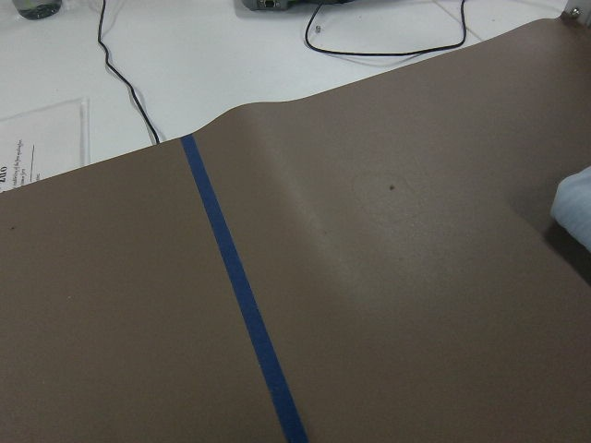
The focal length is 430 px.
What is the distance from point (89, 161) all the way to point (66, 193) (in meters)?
0.183

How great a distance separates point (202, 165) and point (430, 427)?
8.92 inches

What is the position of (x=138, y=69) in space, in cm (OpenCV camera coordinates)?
(-21.1, -20.8, 57.7)

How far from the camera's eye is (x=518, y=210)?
0.916 feet

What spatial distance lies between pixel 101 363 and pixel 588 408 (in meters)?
0.254

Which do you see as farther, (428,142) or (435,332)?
(428,142)

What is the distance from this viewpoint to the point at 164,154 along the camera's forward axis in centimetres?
33.1

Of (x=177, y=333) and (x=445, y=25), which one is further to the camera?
(x=445, y=25)

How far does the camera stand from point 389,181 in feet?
0.987

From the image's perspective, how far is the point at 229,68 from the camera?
565 mm

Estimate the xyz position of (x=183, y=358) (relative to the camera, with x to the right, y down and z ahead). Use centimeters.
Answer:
(-6.2, 7.4, 23.7)

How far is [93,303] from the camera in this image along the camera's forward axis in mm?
261

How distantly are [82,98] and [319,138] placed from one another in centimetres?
37.6

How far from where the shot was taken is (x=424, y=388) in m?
0.219

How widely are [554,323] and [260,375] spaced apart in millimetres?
162

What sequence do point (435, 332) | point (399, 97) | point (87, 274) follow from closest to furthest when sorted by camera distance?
point (435, 332) < point (87, 274) < point (399, 97)

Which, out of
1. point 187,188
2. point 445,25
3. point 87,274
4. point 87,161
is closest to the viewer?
point 87,274

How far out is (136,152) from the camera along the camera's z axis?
0.334 m

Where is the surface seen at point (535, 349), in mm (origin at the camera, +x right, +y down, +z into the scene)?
(127, 67, 227)

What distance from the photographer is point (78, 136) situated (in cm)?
50.6

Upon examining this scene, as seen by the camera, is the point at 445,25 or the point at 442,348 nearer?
the point at 442,348

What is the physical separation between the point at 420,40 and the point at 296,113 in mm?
323

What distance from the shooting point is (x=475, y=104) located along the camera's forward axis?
1.117 feet
